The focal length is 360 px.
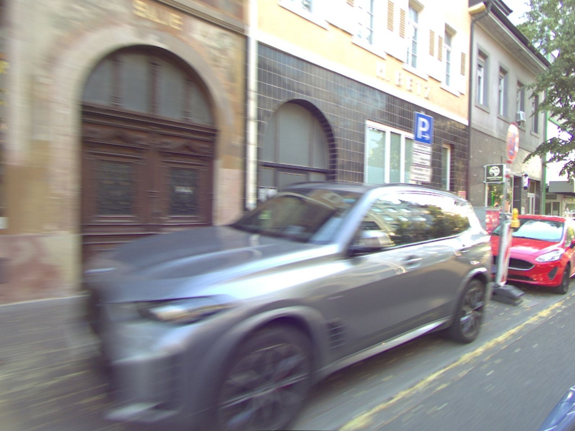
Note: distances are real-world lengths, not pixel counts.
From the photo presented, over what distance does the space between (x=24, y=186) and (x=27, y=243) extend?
0.72 meters

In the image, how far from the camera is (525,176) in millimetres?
17527

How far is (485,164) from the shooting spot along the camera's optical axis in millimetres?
14298

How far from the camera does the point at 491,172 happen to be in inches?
562

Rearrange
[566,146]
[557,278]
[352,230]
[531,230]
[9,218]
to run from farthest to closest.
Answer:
[566,146]
[531,230]
[557,278]
[9,218]
[352,230]

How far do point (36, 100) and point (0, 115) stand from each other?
18.4 inches

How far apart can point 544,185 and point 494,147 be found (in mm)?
7331

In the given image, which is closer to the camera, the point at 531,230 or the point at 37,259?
the point at 37,259

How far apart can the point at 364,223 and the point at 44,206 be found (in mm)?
4399

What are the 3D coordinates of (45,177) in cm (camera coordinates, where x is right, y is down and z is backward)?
(-328, -50, -491)

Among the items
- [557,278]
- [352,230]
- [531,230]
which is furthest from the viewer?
[531,230]

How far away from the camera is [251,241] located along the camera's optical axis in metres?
2.80

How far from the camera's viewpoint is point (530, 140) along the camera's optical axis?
712 inches

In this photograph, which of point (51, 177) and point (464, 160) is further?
point (464, 160)

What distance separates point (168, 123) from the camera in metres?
6.09

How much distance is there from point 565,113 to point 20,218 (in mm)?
16426

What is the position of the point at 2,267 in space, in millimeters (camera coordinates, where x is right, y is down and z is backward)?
(-3595, 626, -4601)

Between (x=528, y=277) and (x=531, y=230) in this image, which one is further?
(x=531, y=230)

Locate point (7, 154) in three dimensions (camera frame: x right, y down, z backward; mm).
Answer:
(-3581, -745, -4639)

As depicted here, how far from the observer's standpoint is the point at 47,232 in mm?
4944

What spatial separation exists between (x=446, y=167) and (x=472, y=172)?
1.47 metres

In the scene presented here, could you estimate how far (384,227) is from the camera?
2.83 metres

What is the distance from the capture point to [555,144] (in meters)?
15.0
